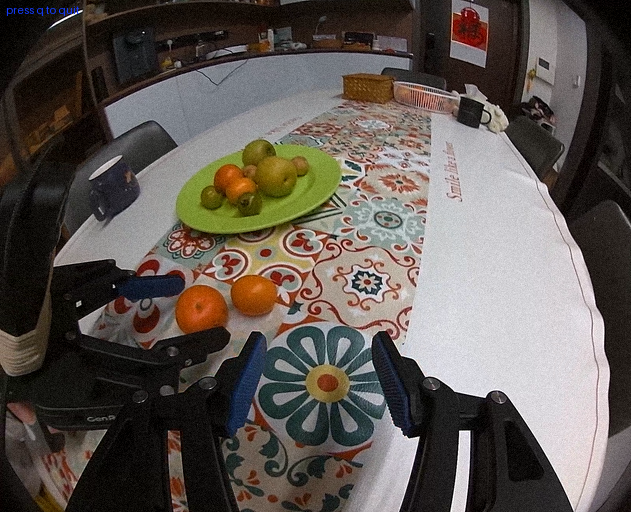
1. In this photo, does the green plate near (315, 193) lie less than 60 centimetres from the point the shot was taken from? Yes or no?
Yes.
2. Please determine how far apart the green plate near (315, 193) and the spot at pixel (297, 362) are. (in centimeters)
The direct distance between the green plate near (315, 193) and the spot at pixel (297, 362) works out to 18.1 centimetres.
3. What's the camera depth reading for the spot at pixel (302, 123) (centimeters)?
The spot at pixel (302, 123) appears at a camera distance of 50.3 centimetres.
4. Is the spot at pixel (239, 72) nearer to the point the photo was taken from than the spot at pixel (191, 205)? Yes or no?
No.
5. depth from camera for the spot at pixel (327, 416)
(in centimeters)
Along the camera's viewing axis, the spot at pixel (327, 416) is 13.7 centimetres out.
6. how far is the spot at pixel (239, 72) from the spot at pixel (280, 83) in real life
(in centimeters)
A string stretched from the spot at pixel (280, 83) to the spot at pixel (239, 72) would measure 46.4 centimetres.
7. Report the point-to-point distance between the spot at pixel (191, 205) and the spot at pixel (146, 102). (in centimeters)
The spot at pixel (191, 205) and the spot at pixel (146, 102) sit about 94.2 centimetres from each other.
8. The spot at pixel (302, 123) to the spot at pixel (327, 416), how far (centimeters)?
The spot at pixel (327, 416) lies at a distance from the spot at pixel (302, 123) of about 58.1 centimetres.
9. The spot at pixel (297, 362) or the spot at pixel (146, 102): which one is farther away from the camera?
Of the two, the spot at pixel (297, 362) and the spot at pixel (146, 102), the farther is the spot at pixel (146, 102).
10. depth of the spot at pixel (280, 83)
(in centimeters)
The camera sees the spot at pixel (280, 83) at a depth of 137.4 centimetres.
